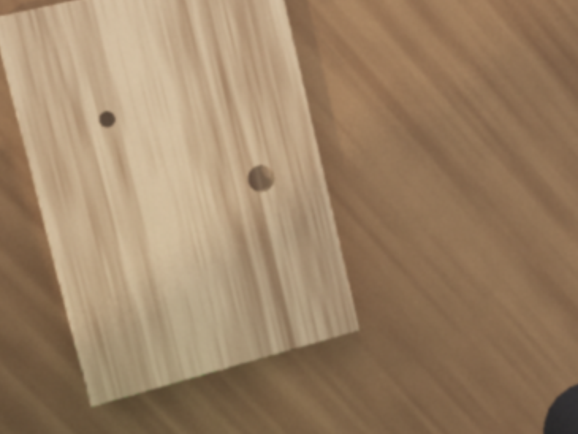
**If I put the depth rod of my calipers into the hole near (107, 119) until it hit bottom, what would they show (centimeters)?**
0.4

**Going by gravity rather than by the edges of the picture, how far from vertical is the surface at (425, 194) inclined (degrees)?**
90

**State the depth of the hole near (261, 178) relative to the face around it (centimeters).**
0.5

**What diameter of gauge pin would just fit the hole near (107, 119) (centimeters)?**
0.5

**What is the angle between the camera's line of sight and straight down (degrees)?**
14

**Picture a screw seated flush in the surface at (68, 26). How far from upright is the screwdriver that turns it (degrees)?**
0

